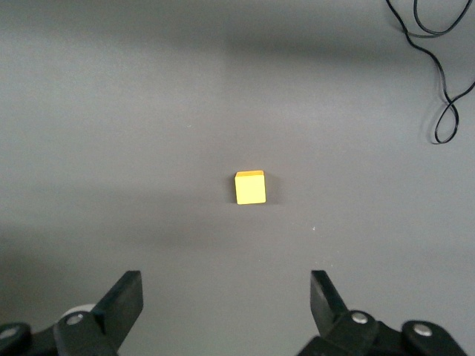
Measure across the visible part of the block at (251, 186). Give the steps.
Physical size ≈ 4.8 cm
Opposite edges: (236, 188), (264, 186)
Size in the image = √((264 - 236)² + (188 - 186)²) = 28 px
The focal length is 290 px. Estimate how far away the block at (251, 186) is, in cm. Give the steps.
Depth = focal length · physical size / size in the image = 290 · 4.8 / 28 = 49.7 cm
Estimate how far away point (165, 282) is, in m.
0.592
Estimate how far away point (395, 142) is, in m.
0.522
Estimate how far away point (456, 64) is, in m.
0.495
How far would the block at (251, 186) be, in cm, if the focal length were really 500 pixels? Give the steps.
Depth = focal length · physical size / size in the image = 500 · 4.8 / 28 = 85.7 cm
